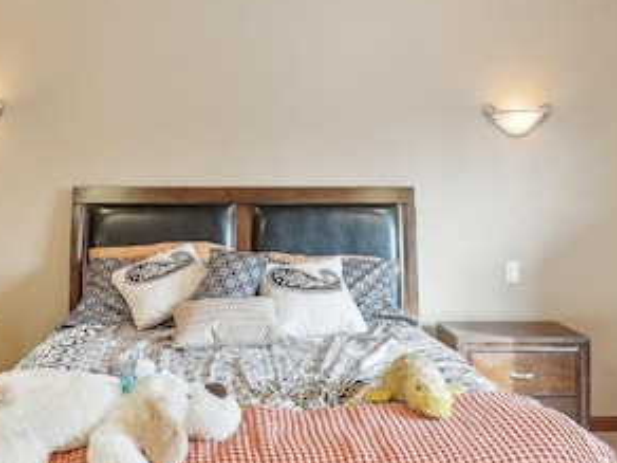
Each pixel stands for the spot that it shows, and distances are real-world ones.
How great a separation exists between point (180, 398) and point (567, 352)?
7.49 ft

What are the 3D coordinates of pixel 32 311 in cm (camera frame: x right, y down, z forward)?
(-143, 41, 356)

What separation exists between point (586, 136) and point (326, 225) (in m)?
1.45

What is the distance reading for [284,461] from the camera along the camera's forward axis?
1.59 m

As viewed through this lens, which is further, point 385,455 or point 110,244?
point 110,244

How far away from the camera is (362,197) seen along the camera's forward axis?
362 centimetres

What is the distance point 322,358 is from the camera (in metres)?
2.51

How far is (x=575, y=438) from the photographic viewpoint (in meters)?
1.80

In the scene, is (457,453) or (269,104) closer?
(457,453)

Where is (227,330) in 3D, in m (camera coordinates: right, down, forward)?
(-0.32, 0.38, 2.74)

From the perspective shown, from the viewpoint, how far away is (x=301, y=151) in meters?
3.64

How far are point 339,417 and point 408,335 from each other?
1.12 meters

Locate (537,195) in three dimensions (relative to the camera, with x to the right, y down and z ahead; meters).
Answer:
(1.18, -0.20, 3.80)

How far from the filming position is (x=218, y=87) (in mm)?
3577

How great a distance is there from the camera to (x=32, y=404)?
5.20ft

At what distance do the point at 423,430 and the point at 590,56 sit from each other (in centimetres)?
272

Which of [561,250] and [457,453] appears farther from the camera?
[561,250]

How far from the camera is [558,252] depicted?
3.84m

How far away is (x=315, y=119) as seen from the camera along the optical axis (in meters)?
3.64

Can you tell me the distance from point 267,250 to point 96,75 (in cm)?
126

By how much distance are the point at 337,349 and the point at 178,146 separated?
1.50 meters
